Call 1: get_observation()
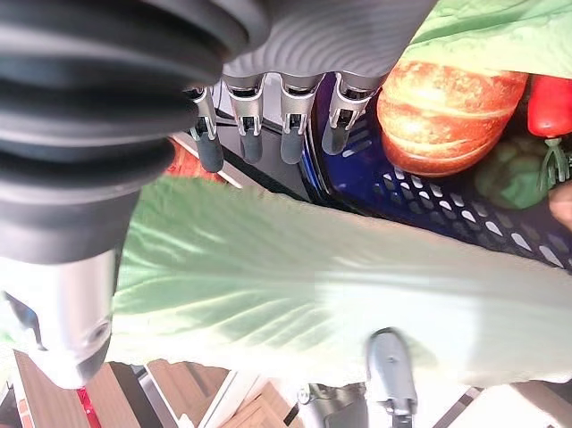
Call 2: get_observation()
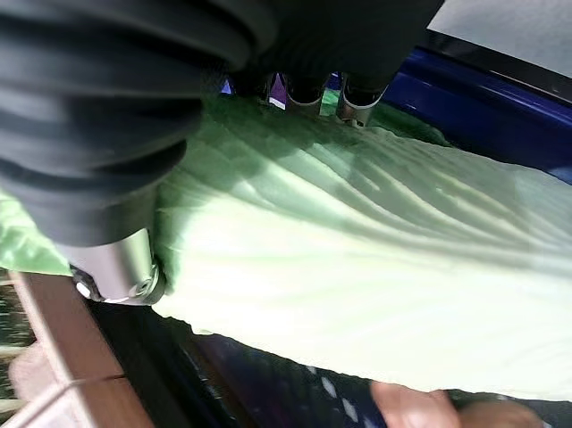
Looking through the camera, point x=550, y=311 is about eight centimetres away.
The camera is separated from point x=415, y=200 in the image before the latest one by thirty-nine centimetres.
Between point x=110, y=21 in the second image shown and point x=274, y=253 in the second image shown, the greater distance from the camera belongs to point x=274, y=253 in the second image shown.
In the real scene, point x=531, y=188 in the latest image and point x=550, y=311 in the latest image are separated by four centimetres, point to point.
